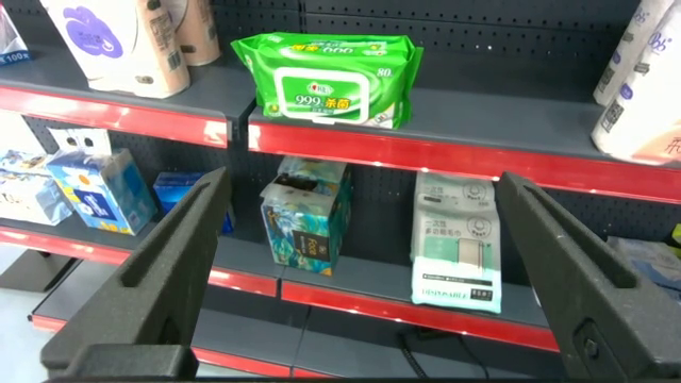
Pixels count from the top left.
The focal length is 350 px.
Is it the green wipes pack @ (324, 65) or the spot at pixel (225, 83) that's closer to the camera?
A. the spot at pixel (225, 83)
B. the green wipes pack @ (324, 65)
B

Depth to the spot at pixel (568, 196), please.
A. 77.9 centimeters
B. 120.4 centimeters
A

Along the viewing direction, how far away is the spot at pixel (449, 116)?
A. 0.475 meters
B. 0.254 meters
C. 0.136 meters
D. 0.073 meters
A

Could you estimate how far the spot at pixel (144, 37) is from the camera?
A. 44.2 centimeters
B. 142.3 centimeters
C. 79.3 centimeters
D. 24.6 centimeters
A

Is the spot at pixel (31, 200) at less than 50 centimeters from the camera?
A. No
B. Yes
A

